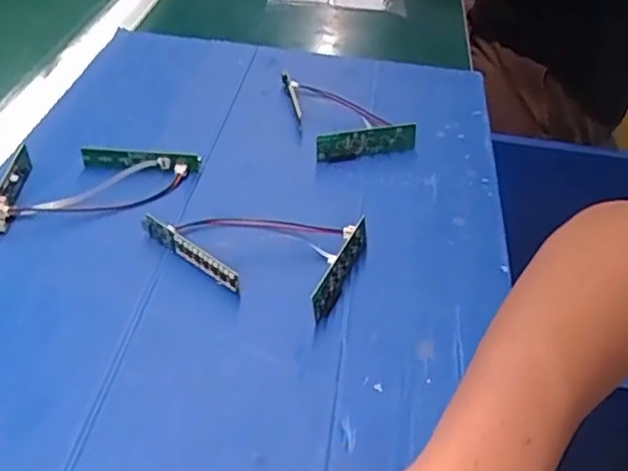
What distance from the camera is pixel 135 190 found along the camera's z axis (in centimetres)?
46.6

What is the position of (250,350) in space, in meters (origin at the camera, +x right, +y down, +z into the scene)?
(-0.035, 0.064, 0.374)

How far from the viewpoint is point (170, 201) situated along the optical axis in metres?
0.467

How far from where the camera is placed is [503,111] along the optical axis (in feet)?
3.112

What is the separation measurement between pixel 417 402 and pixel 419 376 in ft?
0.059

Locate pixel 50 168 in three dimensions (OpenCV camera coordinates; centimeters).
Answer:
(-18.7, -4.8, 47.9)

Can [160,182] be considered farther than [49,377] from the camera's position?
Yes

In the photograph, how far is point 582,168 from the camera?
0.875 meters

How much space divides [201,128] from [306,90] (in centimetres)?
10.1

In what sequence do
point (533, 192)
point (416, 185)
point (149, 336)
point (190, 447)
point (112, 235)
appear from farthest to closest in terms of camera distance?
point (533, 192)
point (416, 185)
point (112, 235)
point (149, 336)
point (190, 447)

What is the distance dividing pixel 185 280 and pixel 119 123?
0.194 meters

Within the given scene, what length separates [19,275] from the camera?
1.321ft

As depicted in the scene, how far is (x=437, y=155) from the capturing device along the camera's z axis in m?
0.523

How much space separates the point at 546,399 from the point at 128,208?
0.966 ft

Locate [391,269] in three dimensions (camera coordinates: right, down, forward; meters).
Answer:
(0.050, 0.022, 0.425)

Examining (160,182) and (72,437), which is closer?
(72,437)

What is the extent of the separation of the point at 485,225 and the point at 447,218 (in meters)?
0.027

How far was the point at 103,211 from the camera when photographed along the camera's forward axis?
1.469ft

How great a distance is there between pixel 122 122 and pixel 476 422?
38.6 cm

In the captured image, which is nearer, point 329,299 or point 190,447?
point 190,447

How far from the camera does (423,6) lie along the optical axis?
702 mm

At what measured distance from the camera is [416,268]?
0.429 meters

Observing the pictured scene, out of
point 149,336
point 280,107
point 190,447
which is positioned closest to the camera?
point 190,447
